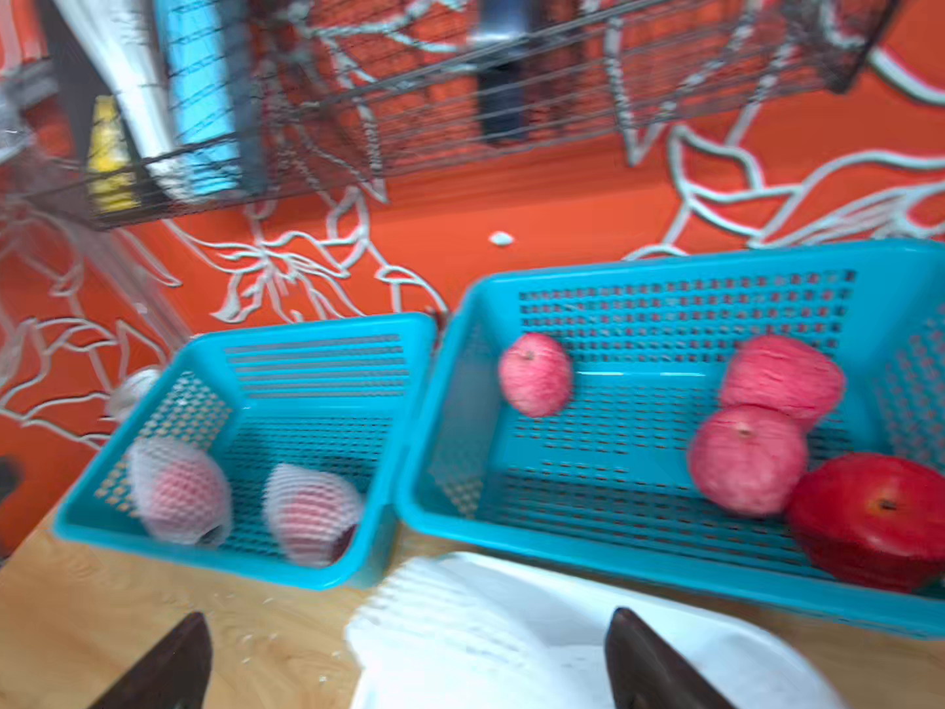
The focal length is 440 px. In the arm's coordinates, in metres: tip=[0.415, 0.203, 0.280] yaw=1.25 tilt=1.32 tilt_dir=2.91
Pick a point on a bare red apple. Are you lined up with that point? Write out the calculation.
Bare red apple: at (536, 367)
Going straight down, the gripper lands: below the image
Offset right in the image ~ 0.056 m
Offset up in the image ~ 0.280 m
Image right, in the arm's axes = (cos(yaw), sin(yaw)) = (cos(1.25), sin(1.25)) = (0.315, 0.949)
Image up, in the arm's axes = (-sin(yaw), cos(yaw)) = (-0.949, 0.315)
Move = offset right * image right + offset up * image up = 0.056 * (0.315, 0.949) + 0.280 * (-0.949, 0.315) = (-0.248, 0.141) m
Target = tip + move = (0.415, 0.203) + (-0.248, 0.141) = (0.167, 0.344) m
Length of the move = sqrt((-0.248)**2 + 0.141**2) = 0.285 m
Lined up (within 0.02 m)? 0.285 >= 0.02, so no
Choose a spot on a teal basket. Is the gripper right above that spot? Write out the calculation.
Teal basket: at (575, 487)
Going straight down, the gripper lands: below the image
Offset right in the image ~ 0.066 m
Offset up in the image ~ 0.196 m
Image right, in the arm's axes = (cos(yaw), sin(yaw)) = (cos(1.25), sin(1.25)) = (0.315, 0.949)
Image up, in the arm's axes = (-sin(yaw), cos(yaw)) = (-0.949, 0.315)
Move = offset right * image right + offset up * image up = 0.066 * (0.315, 0.949) + 0.196 * (-0.949, 0.315) = (-0.165, 0.124) m
Target = tip + move = (0.415, 0.203) + (-0.165, 0.124) = (0.250, 0.327) m
Length of the move = sqrt((-0.165)**2 + 0.124**2) = 0.206 m
Lined up (within 0.02 m)? 0.206 >= 0.02, so no
